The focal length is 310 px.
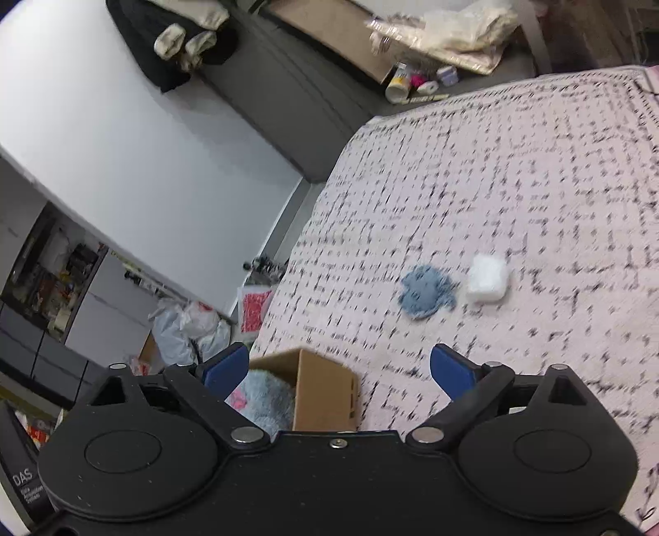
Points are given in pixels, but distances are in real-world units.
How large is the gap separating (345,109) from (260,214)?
68.7cm

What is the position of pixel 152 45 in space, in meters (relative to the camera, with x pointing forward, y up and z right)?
(0.791, 0.896, -0.735)

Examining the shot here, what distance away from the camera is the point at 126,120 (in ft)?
3.28

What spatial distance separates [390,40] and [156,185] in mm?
1098

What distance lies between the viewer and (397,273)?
1.261 ft

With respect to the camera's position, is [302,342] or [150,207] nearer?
[302,342]

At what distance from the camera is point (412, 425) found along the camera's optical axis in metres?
0.27

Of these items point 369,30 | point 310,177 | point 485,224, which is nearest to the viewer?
point 485,224

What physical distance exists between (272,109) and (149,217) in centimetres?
77.8

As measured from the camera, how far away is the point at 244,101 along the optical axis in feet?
4.38

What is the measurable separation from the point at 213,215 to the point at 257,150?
43.9 centimetres

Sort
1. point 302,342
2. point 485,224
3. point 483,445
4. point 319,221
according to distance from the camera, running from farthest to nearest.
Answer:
point 319,221 → point 302,342 → point 485,224 → point 483,445

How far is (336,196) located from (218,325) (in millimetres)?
1065

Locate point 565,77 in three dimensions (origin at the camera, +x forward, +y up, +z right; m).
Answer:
(0.326, 0.325, 0.377)

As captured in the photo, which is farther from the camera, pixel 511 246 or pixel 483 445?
pixel 511 246

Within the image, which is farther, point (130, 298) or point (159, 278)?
point (130, 298)

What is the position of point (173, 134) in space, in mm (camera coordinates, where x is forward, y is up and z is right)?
(1181, 646, -771)

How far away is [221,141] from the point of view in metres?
1.37

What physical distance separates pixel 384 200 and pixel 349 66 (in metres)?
0.46

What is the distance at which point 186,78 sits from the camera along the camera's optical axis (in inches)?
44.32

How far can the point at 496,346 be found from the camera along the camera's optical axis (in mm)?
256

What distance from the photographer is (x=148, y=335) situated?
2.12 metres

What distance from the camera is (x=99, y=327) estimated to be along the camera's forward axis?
1.81 meters
